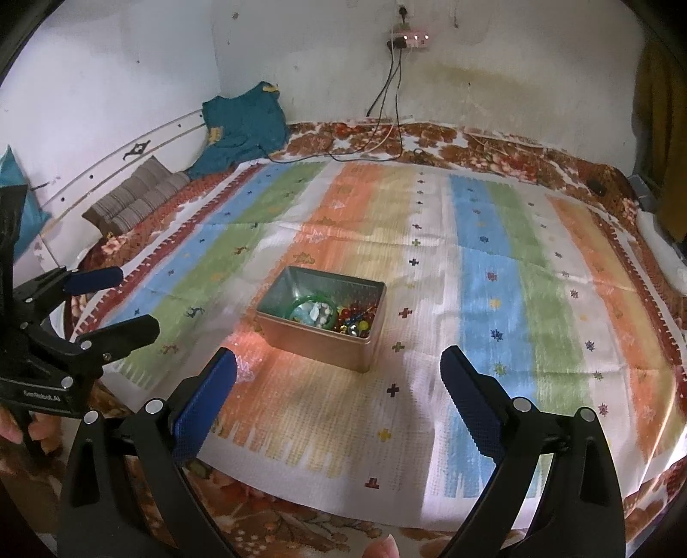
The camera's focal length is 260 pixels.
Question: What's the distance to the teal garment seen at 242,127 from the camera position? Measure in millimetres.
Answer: Its depth is about 947 millimetres.

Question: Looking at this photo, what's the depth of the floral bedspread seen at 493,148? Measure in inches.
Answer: The floral bedspread seen at 493,148 sits about 31 inches away.

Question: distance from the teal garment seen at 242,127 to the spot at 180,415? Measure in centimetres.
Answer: Around 120 centimetres.

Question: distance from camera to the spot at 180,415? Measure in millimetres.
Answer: Its depth is about 64 millimetres.

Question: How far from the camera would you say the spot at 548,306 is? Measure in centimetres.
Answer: Looks like 34 centimetres.

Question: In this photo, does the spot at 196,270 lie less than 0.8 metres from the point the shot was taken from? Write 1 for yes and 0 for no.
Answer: 1

